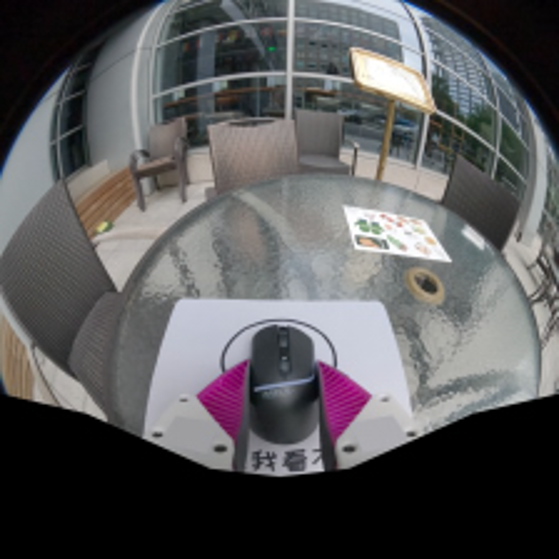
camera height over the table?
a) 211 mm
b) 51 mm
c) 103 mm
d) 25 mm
a
